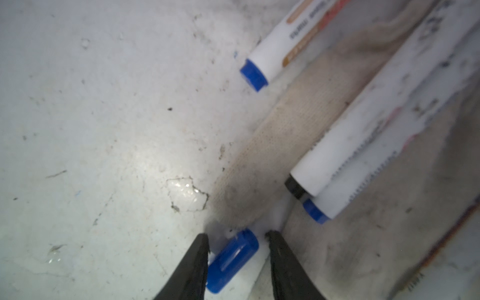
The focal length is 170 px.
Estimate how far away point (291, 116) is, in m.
0.075
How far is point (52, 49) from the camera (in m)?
0.078
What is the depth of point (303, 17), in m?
0.062
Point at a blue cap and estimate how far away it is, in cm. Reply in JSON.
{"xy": [231, 262], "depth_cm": 8.9}
